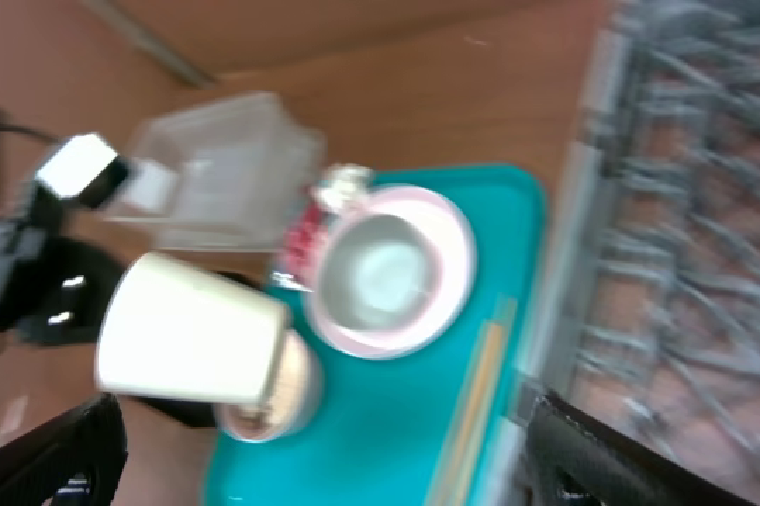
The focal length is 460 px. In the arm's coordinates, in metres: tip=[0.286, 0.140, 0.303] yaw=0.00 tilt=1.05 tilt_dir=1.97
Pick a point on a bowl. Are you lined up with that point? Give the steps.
Bowl: pixel (376, 273)
Going straight down, the gripper lands at: (568, 475)
Gap right in the picture: about -0.144 m
Gap up in the picture: about 0.197 m
Picture right, in the arm's axes = (cos(yaw), sin(yaw)) = (cos(0.00), sin(0.00)) = (1.000, 0.000)
Picture up, in the arm's axes = (-sin(yaw), cos(yaw)) = (0.000, 1.000)
Move = gap right * picture right + gap up * picture up = -0.144 * (1.000, 0.000) + 0.197 * (0.000, 1.000) = (-0.144, 0.197) m
Goal = tip + move = (0.286, 0.140) + (-0.144, 0.197) = (0.142, 0.337) m
Length of the move = sqrt((-0.144)^2 + 0.197^2) = 0.244 m
Lined up (within 0.02 m)? 0.244 >= 0.02, so no
